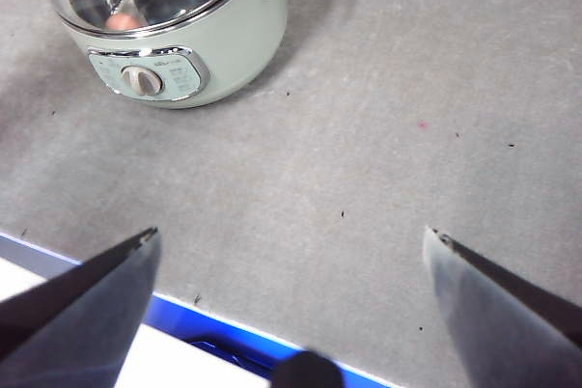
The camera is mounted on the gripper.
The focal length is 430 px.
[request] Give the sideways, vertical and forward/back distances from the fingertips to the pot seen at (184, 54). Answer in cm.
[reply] 11.1 to the left, 1.1 up and 31.2 forward
